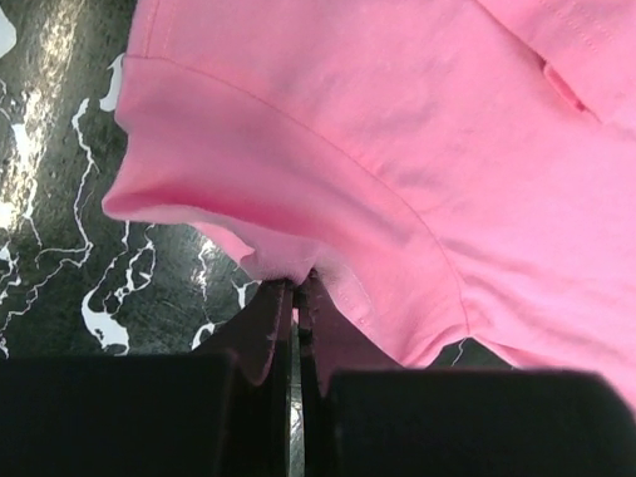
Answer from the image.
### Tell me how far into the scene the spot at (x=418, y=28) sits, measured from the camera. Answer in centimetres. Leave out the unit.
19.4

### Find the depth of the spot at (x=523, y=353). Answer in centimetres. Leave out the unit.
28.6

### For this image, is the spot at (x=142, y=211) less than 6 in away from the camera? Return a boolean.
false

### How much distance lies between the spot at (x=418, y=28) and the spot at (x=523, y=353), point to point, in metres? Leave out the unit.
0.193

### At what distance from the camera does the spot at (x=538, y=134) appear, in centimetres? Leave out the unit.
22.8

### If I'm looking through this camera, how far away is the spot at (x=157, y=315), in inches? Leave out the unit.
9.2

